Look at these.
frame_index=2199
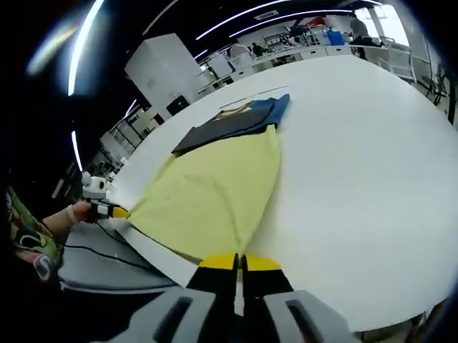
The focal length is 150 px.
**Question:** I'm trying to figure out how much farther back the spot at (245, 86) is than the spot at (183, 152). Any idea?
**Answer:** 28.9 cm more distance.

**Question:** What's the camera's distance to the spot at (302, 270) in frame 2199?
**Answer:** Around 10.5 cm.

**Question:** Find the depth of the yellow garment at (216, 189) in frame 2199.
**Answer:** Estimated at 21.8 cm.

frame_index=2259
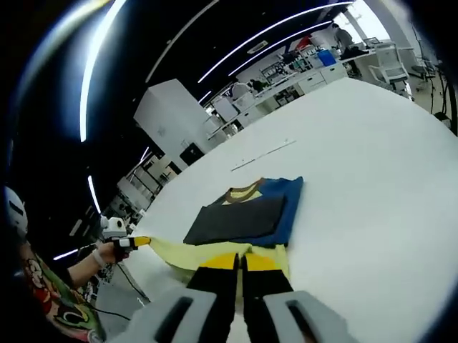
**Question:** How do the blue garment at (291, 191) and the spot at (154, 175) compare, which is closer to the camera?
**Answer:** The blue garment at (291, 191) is closer to the camera.

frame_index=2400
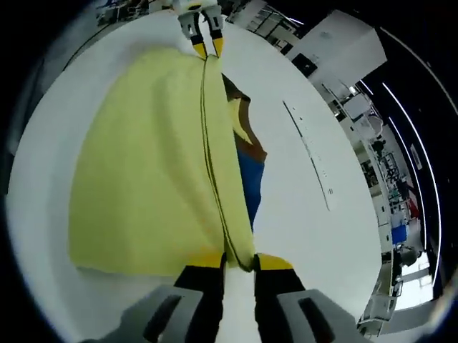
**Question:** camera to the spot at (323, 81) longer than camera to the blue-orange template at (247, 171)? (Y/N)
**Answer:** Y

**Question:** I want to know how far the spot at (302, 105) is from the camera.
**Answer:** I'd say 41.3 cm.

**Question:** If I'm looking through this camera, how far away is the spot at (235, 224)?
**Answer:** It's 12.6 cm away.

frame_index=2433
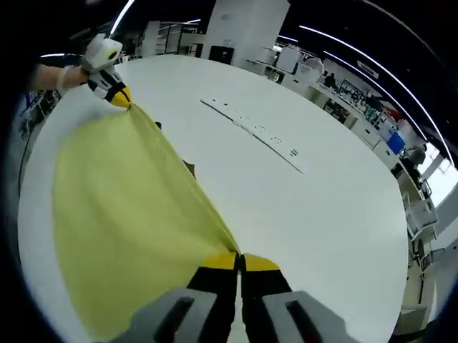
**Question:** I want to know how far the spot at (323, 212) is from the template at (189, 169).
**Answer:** About 19.8 cm.

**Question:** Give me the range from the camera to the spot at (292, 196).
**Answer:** I'd estimate 19.9 cm.

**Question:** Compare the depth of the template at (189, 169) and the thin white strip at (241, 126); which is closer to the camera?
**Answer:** The template is nearer.

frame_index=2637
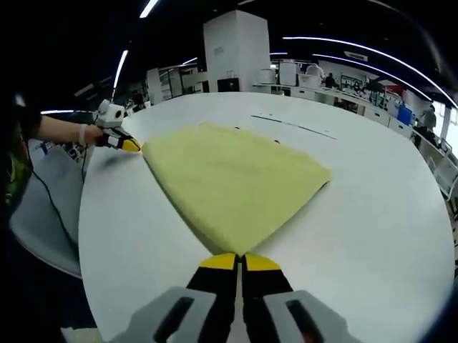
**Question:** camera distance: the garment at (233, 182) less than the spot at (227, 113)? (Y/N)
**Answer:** Y

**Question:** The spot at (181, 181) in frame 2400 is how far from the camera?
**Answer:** Close to 12.6 cm.

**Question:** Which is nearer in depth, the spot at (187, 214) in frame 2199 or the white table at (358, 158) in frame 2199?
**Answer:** The white table at (358, 158) in frame 2199, I think.

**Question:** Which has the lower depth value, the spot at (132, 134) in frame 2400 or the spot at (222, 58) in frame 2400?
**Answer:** It looks like the spot at (132, 134) in frame 2400 is nearer.

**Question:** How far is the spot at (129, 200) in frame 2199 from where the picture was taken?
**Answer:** Estimated at 44.4 cm.

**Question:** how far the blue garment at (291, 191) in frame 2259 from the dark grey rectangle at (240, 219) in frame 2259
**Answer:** 12.8 cm or so.

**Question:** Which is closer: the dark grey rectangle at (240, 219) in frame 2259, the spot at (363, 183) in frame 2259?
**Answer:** The spot at (363, 183) in frame 2259.

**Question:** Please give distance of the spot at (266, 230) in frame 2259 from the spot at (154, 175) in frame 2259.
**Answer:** About 639.5 cm apart.

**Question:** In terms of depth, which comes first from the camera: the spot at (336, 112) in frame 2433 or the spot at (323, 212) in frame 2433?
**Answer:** I'd say the spot at (323, 212) in frame 2433.

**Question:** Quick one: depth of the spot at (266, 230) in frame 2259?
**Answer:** Roughly 25.7 cm from the viewpoint.

